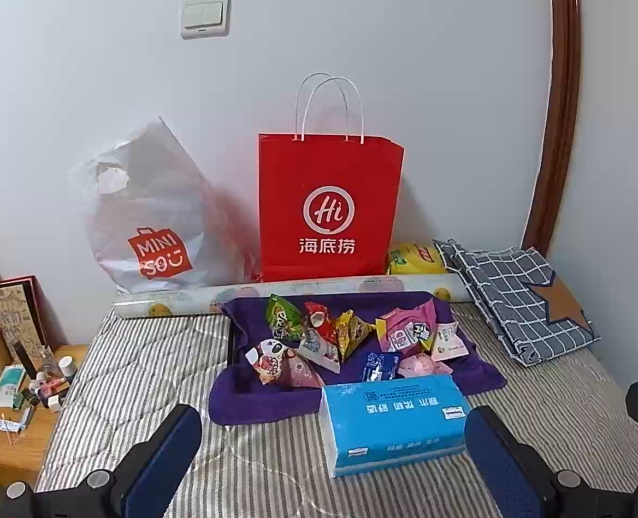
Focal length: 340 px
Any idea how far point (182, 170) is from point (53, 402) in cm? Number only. 52.4
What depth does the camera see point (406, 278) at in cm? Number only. 58.2
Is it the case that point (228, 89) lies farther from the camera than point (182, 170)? yes
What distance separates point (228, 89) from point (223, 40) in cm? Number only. 10.1
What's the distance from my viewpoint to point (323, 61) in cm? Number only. 54.9
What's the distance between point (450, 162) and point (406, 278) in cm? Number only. 29.4
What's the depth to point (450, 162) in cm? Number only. 67.2
